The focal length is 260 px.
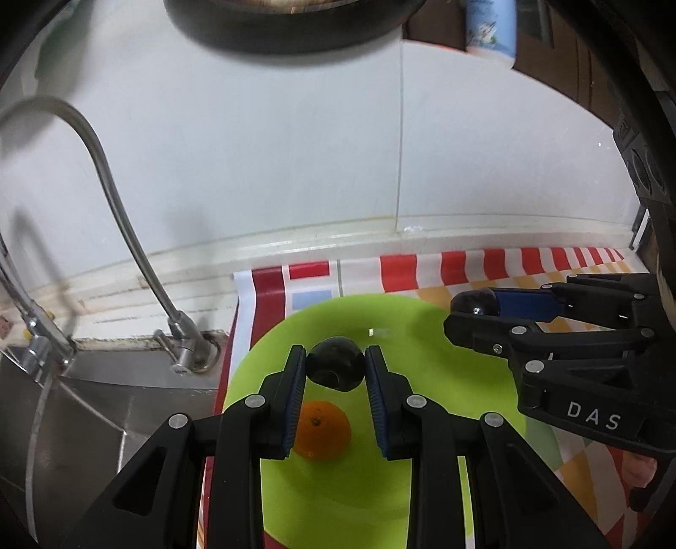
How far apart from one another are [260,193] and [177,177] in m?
0.087

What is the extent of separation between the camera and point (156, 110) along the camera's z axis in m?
0.150

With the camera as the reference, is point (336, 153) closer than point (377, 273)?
Yes

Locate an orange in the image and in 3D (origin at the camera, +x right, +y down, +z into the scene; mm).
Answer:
[322, 429], at (-7, 82, 132)

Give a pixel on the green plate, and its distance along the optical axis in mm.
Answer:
(414, 333), 211 mm

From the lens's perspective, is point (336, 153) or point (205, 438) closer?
point (205, 438)

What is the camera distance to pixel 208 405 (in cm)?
19.9

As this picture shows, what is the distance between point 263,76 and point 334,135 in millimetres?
83

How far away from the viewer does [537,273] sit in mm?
278

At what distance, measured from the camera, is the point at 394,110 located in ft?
0.616

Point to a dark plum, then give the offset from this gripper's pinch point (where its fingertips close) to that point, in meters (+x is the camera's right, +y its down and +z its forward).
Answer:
(335, 369), offset (0.000, 0.001, -0.022)

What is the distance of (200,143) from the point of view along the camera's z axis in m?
0.184

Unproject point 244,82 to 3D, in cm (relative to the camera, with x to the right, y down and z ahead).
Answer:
(-7.4, -16.9, 15.5)

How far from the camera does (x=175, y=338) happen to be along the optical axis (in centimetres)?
19.9

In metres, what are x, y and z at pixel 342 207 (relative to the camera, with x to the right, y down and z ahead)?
(0.008, -0.079, 0.250)

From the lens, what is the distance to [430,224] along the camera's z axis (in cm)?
27.3

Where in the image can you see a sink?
[85,405]

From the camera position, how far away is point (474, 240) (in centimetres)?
27.6

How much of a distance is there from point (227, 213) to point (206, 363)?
0.151 metres

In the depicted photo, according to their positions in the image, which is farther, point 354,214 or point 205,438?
point 354,214

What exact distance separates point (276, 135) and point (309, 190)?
6.2 centimetres
